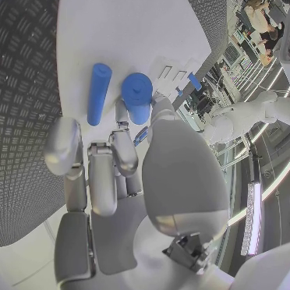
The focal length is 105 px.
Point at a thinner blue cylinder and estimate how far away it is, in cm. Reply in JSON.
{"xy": [98, 92], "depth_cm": 6.9}
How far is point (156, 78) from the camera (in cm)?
12.8
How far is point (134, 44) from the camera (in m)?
0.08
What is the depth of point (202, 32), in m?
0.14
